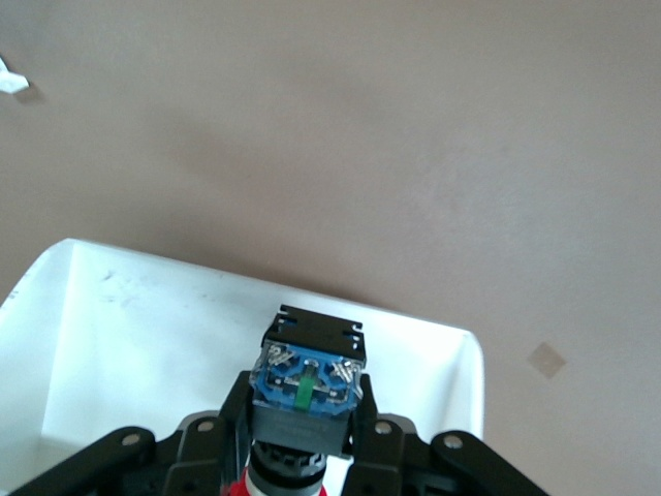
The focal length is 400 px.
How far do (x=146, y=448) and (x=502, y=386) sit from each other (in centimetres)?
34.9

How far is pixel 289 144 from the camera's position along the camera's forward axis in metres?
0.37

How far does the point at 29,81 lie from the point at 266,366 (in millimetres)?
422

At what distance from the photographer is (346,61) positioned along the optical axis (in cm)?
36.5

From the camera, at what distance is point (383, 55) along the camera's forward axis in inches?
14.27

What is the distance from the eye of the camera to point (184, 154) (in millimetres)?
380

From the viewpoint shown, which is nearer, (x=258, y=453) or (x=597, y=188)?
(x=258, y=453)

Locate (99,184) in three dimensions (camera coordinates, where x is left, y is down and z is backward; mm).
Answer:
(228, -64, -387)

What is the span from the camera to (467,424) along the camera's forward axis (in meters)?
0.22

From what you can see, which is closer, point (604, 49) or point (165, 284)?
point (165, 284)

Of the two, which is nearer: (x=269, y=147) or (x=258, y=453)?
(x=258, y=453)

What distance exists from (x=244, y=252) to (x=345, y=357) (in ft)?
0.88

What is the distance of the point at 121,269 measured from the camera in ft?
0.82

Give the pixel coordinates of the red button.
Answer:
(324, 492)

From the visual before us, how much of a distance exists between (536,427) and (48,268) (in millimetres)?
419

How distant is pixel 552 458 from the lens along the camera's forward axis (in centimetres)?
37.5

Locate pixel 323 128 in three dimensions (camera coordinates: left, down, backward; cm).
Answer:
(0.9, -11.2, -37.1)

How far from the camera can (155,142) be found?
1.249 feet
